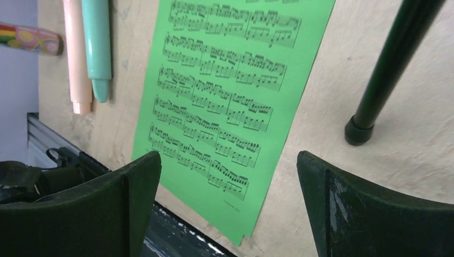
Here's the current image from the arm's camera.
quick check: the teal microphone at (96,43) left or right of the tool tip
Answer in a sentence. Compared with the jaws, the teal microphone at (96,43) is off to the left.
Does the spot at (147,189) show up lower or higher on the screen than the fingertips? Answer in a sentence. The spot at (147,189) is lower in the photo.
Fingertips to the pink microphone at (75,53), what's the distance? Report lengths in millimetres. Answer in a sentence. The pink microphone at (75,53) lies roughly 346 mm from the fingertips.
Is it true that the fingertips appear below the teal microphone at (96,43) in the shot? Yes.
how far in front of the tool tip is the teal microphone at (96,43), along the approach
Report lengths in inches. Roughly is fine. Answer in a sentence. Counting only the direction the gripper points, the teal microphone at (96,43) is ahead of the jaw tips by 9 in.
